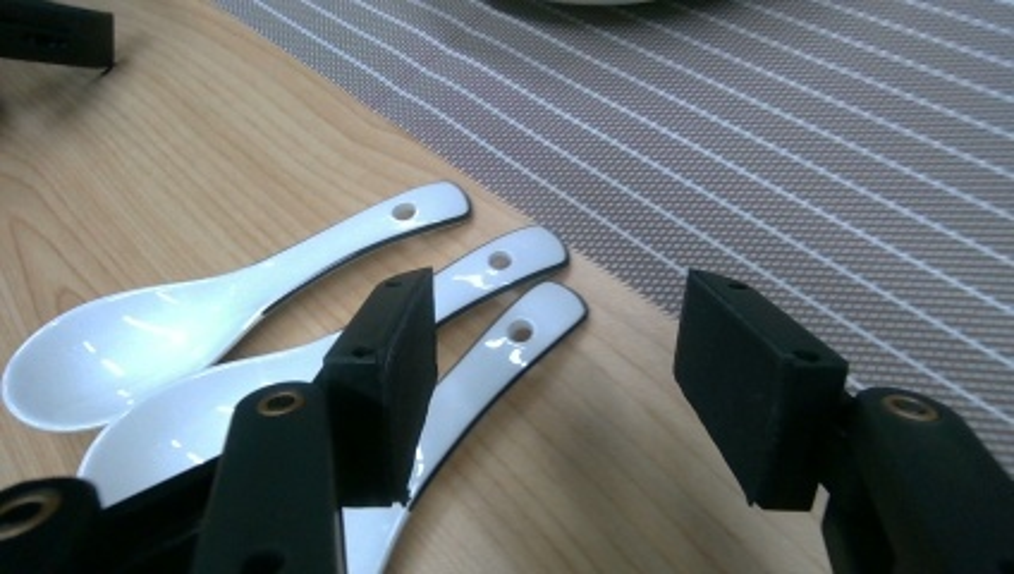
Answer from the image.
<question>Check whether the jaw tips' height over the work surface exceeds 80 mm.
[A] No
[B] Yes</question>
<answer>A</answer>
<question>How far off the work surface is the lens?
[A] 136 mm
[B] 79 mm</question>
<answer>A</answer>
